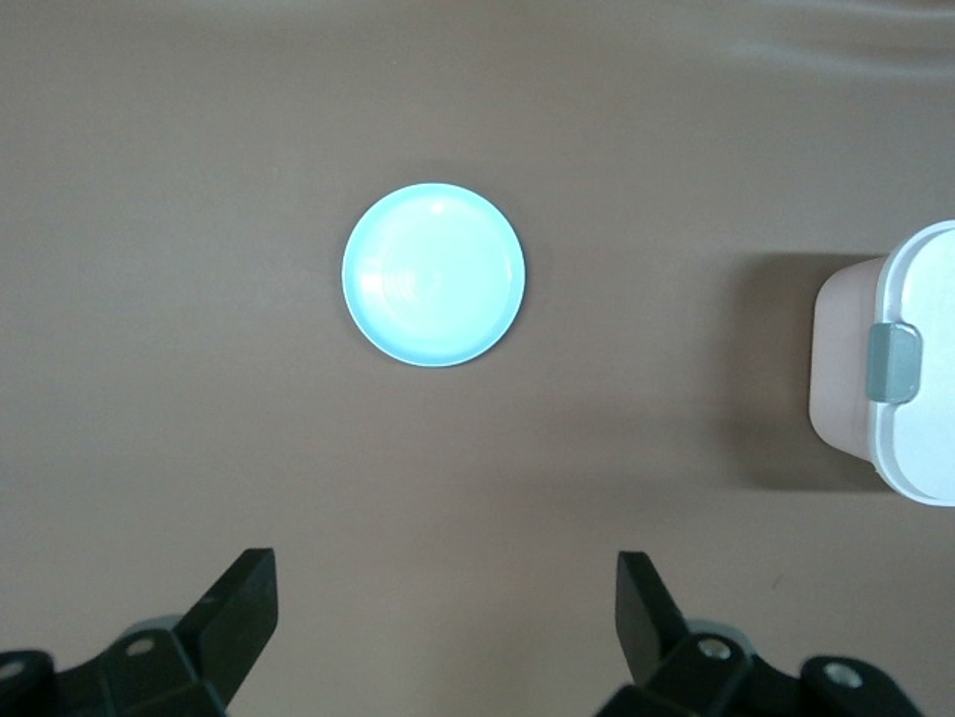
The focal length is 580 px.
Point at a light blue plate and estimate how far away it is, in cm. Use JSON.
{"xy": [433, 277], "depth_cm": 59.8}
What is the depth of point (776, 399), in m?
0.626
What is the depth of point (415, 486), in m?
0.619
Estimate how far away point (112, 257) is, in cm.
59.5
